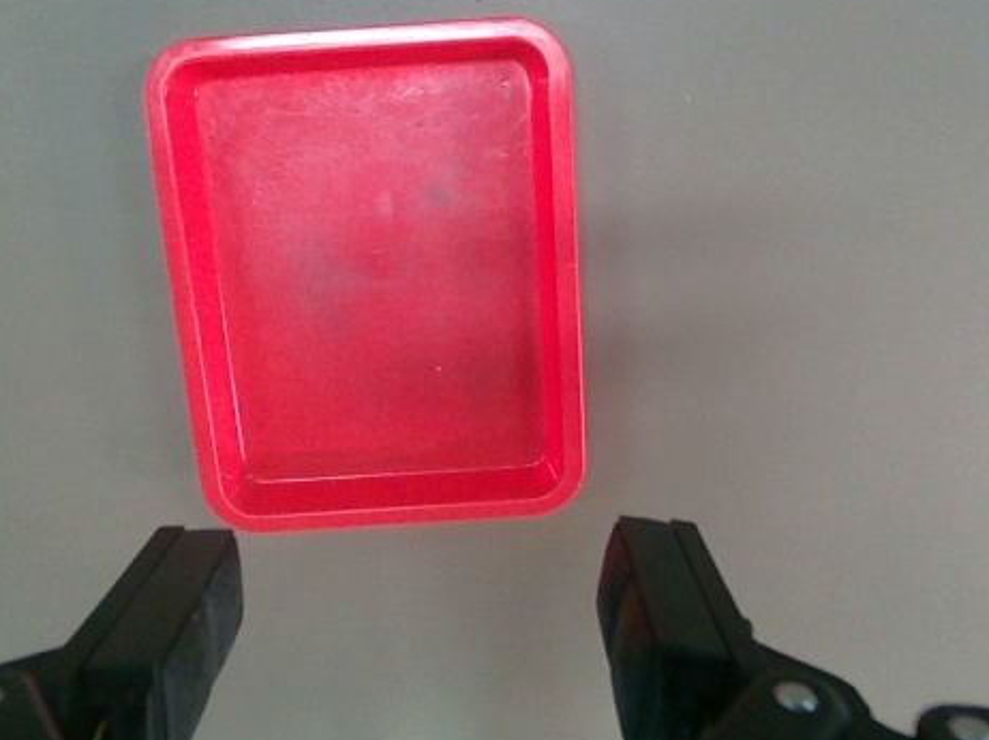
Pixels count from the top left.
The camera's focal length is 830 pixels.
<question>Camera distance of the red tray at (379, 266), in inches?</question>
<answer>22.1 in.</answer>
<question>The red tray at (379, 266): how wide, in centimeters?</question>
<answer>26.3 cm.</answer>
